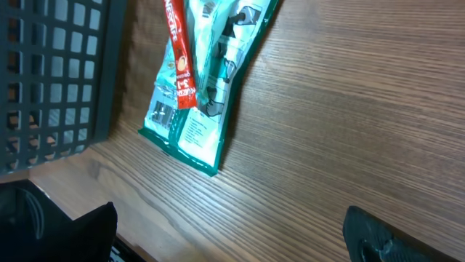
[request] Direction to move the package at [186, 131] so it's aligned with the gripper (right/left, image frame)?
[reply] Right.
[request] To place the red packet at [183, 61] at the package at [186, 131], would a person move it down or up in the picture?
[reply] Down.
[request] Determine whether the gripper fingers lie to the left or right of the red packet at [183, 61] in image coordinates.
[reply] Right.
